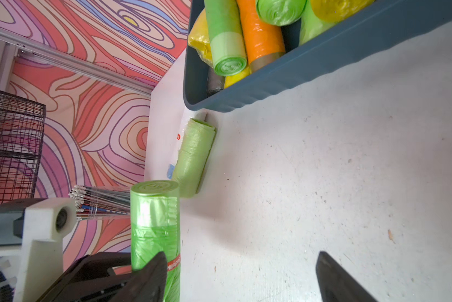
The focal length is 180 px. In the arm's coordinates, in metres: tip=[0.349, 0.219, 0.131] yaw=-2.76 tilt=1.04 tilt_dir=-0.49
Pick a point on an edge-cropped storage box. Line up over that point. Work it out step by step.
Edge-cropped storage box: at (300, 67)
Where the gripper would land: (334, 239)
Gap right in the picture ≈ 0.011 m (as if seen from straight overhead; perspective puts the point's pixel left of the landing spot)
Gap up in the picture ≈ 0.137 m
Picture right, in the arm's axes = (cos(yaw), sin(yaw)) = (cos(-2.76), sin(-2.76)) = (-0.928, -0.372)
Picture up, in the arm's axes = (-sin(yaw), cos(yaw)) = (0.372, -0.928)
Move = gap right × picture right + gap up × picture up = 0.011 × (-0.928, -0.372) + 0.137 × (0.372, -0.928) = (0.041, -0.131) m
New position = tip + move = (0.349, 0.219) + (0.041, -0.131) = (0.390, 0.088) m
Distance to move = √(0.041² + (-0.131)²) = 0.137 m
Lined up already (within 0.02 m)? 0.137 ≥ 0.02, so no
